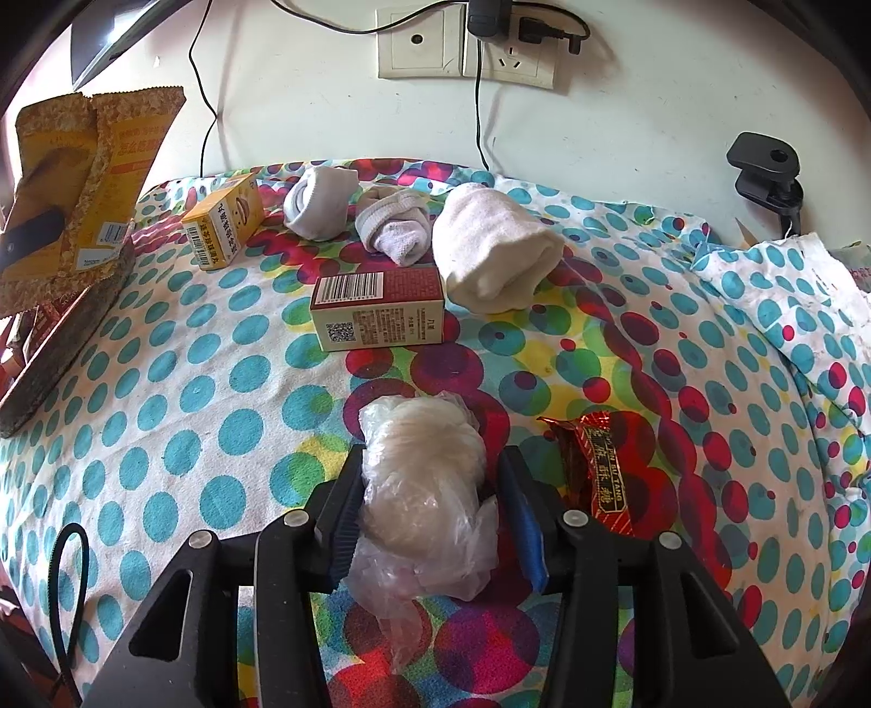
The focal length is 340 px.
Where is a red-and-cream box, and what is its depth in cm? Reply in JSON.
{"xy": [378, 310], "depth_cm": 14.6}
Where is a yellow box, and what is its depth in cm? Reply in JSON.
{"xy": [223, 229], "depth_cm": 20.5}
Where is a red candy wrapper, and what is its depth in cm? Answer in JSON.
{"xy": [599, 474], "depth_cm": 10.5}
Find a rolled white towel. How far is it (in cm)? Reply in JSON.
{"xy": [495, 255], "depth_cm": 15.0}
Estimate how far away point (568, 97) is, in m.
0.215
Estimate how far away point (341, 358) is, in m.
0.162
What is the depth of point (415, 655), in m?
0.081
